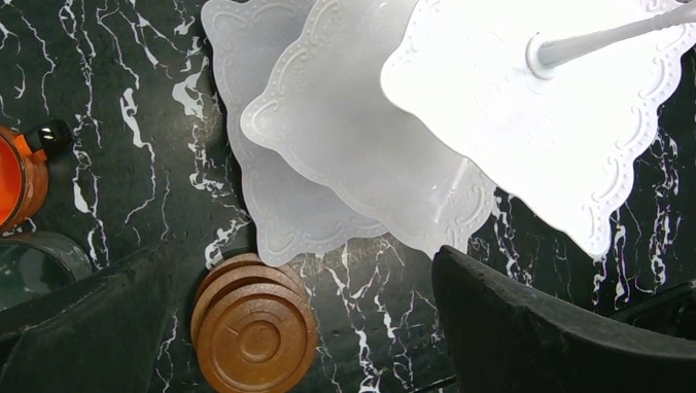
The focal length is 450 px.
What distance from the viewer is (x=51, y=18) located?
349 millimetres

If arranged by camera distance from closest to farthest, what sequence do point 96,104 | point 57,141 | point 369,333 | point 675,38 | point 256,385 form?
1. point 675,38
2. point 57,141
3. point 96,104
4. point 256,385
5. point 369,333

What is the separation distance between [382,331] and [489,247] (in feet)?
0.532

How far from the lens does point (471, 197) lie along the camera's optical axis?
1.151 ft

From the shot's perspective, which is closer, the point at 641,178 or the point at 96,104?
the point at 96,104

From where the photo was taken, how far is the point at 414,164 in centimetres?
33.8

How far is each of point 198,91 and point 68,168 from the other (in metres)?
0.130

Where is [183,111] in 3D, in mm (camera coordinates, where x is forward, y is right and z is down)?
(394, -150, -78)

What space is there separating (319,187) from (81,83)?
9.04 inches

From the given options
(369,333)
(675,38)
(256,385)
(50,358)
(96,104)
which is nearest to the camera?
(50,358)

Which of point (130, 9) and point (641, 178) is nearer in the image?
point (130, 9)

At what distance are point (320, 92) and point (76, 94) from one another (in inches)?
8.67

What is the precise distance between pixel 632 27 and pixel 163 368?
42.0 centimetres

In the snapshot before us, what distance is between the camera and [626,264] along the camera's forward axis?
62.4cm

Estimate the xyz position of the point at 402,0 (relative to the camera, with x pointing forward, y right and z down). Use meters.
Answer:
(0.329, 0.039, -0.144)

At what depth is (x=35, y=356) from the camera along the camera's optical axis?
6.9 centimetres

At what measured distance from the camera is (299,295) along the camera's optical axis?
0.409 meters

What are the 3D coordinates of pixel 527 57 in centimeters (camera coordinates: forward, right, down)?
(21.7, 8.4, -6.6)

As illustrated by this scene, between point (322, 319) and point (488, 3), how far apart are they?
341mm

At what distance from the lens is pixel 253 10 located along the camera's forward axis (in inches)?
15.86

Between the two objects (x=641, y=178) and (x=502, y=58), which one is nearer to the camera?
(x=502, y=58)

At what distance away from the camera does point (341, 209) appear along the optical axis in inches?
17.50

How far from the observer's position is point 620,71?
241 mm
